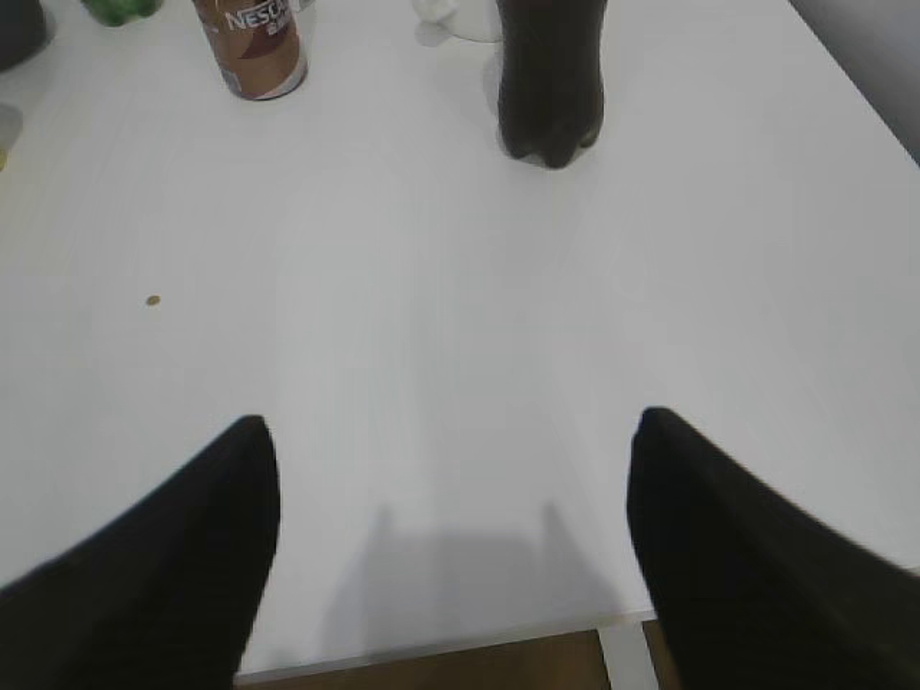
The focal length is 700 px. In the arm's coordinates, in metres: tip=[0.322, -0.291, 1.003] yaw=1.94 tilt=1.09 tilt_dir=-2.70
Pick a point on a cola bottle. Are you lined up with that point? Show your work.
Cola bottle: pixel (551, 81)
Where the gripper would land if lowered straight down: (518, 663)
Offset right in the picture ~ 0.037 m
Offset up in the picture ~ 0.237 m
Picture right, in the arm's axes = (cos(yaw), sin(yaw)) = (cos(1.94), sin(1.94)) = (-0.361, 0.933)
Picture up, in the arm's axes = (-sin(yaw), cos(yaw)) = (-0.933, -0.361)
Move = offset right * picture right + offset up * picture up = 0.037 * (-0.361, 0.933) + 0.237 * (-0.933, -0.361) = (-0.234, -0.051) m
Target = tip + move = (0.322, -0.291) + (-0.234, -0.051) = (0.088, -0.342) m
Length of the move = sqrt((-0.234)**2 + (-0.051)**2) = 0.239 m
Lined up (within 0.02 m)? 0.239 >= 0.02, so no
